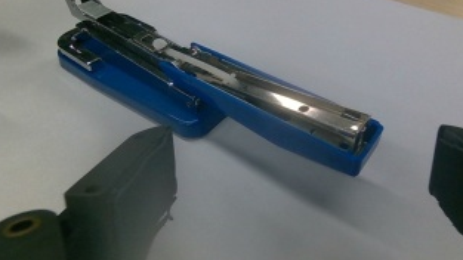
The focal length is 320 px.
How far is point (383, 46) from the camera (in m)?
0.233
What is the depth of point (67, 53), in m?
0.204
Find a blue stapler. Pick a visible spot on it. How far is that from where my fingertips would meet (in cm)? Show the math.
Where the fingertips would meet: pixel (298, 139), depth ≈ 11.2 cm
Blue stapler: pixel (185, 86), depth ≈ 16.6 cm
Forward = object depth - fingertip depth = 16.6 - 11.2 = 5.4 cm
Right of the fingertips ≈ -5.4 cm
Down from the fingertips ≈ -2.4 cm
Straight-line distance = √(forward² + right² + down²) = √(5.4² + (-5.4)² + (-2.4)²) = 8.0 cm
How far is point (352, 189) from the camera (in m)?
0.151
